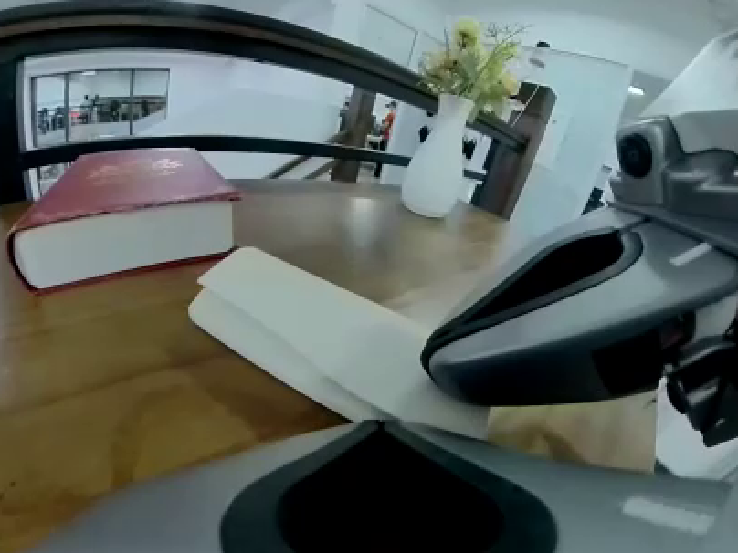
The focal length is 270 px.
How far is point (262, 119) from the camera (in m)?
1.737
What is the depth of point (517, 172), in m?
1.170
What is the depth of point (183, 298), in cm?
15.6
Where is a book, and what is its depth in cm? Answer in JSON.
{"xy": [123, 207], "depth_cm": 14.2}
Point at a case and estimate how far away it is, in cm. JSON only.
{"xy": [305, 323], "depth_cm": 12.9}
